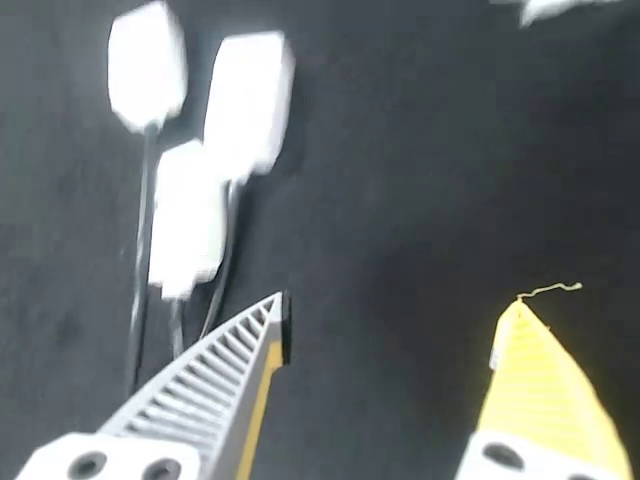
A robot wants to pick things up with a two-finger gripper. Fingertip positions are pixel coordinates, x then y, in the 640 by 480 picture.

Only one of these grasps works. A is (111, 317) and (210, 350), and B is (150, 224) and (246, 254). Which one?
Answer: B

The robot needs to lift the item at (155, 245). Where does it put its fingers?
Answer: [[147, 180], [312, 150]]

